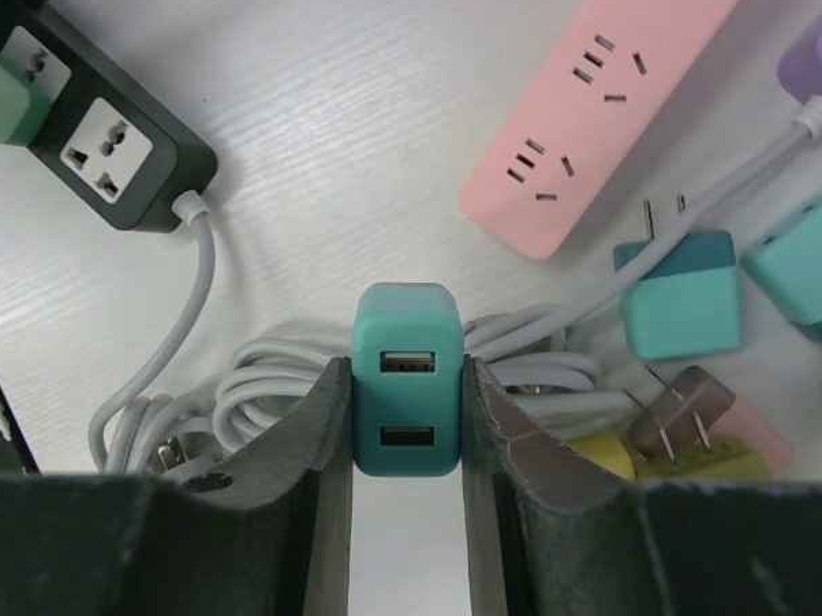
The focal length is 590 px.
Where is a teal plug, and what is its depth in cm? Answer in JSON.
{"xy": [682, 305], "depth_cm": 22.2}
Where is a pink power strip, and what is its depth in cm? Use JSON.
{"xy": [654, 12], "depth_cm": 20.0}
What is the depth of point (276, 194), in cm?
27.3
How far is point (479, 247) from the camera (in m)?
0.259
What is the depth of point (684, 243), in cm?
22.1
